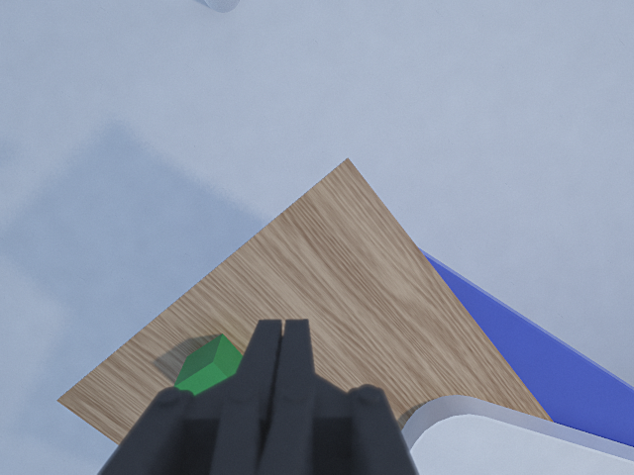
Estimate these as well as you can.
quick q: the cube at pixel [208, 365] farther from cam than the spot at pixel [626, 227]?
Answer:
No.
quick q: the spot at pixel [79, 420] farther from cam than the spot at pixel [481, 63]?
Answer:
Yes.
quick q: the spot at pixel [514, 446] farther from cam than the spot at pixel [584, 213]?
Answer:
No.
quick q: the spot at pixel [129, 294] farther from cam than the spot at pixel [434, 35]?
Answer:
Yes.
What's the distance between the cube at pixel [208, 365] and the spot at pixel [514, 446] in mm?
Answer:
They're about 267 mm apart.
